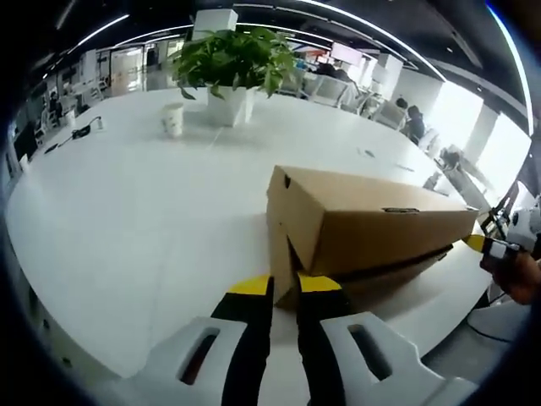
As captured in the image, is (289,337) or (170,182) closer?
(289,337)

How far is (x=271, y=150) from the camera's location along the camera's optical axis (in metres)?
0.430

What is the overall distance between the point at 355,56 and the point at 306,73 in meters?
1.141

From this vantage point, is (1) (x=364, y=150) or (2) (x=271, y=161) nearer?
(2) (x=271, y=161)

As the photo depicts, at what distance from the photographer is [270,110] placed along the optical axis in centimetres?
67.2

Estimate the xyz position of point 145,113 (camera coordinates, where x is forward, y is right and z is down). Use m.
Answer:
(0.514, -0.531, -0.333)

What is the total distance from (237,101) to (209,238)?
37.5cm

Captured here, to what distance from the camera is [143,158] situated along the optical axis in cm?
32.4

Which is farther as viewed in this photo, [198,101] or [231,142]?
[198,101]

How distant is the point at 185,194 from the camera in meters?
0.279

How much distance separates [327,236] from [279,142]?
41.4 centimetres

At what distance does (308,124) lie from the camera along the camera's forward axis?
627 millimetres

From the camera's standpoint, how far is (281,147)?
453 mm

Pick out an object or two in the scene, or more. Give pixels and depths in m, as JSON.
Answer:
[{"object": "paper cup", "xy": [172, 118], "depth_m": 0.366}, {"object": "potted plant", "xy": [232, 59], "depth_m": 0.320}, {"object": "white table", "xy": [127, 220], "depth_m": 0.213}]

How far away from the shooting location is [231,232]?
0.817ft

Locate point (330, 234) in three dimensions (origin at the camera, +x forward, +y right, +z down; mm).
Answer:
(93, 29, 20)

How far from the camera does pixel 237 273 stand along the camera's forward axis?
20.6 cm

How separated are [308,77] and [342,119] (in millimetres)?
2332
